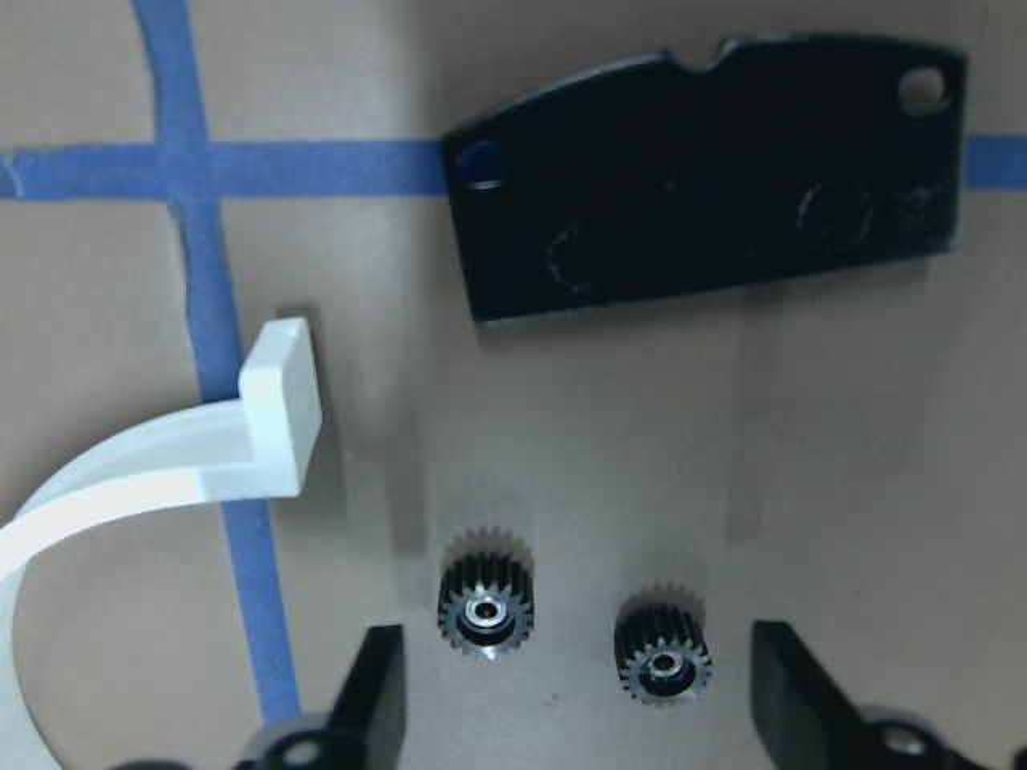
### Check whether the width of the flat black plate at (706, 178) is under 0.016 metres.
No

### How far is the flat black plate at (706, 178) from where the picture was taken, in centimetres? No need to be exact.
Approx. 13 centimetres

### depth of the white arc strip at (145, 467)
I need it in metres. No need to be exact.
Approx. 0.14 metres

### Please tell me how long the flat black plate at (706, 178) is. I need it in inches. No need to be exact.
Approx. 3 inches

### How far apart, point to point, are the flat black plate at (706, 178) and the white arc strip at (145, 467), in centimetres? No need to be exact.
Approx. 11 centimetres

